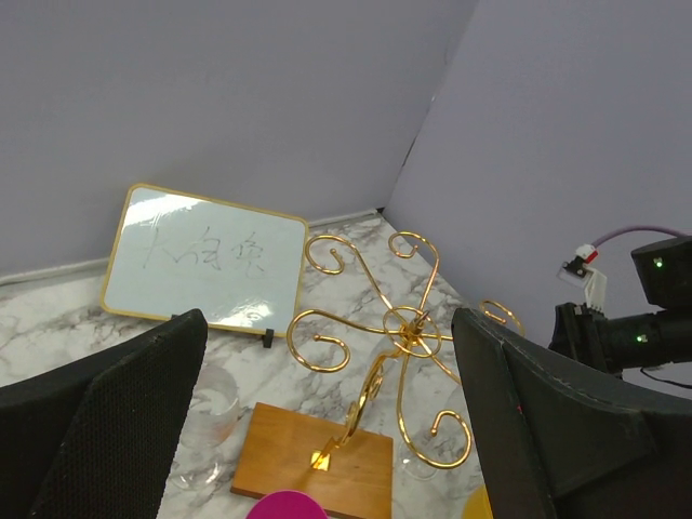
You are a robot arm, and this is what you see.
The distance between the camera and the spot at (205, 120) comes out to 672 mm.
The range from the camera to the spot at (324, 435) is 605 mm.
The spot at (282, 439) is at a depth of 579 mm.
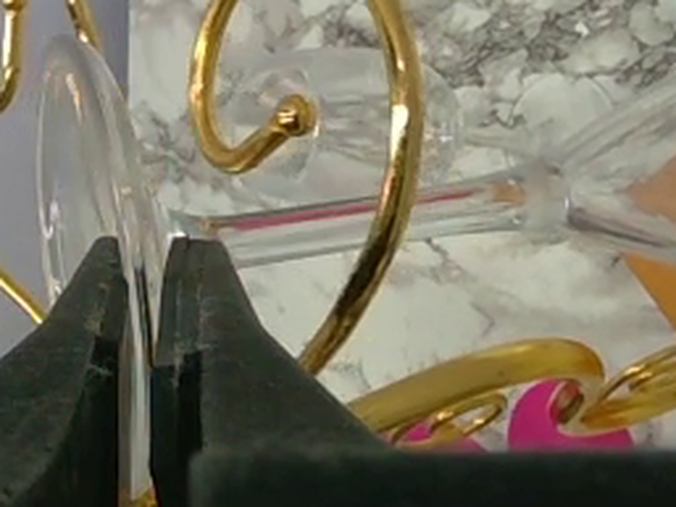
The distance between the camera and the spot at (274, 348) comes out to 102 mm.
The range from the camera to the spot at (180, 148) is 799 mm.
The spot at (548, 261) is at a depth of 535 mm.
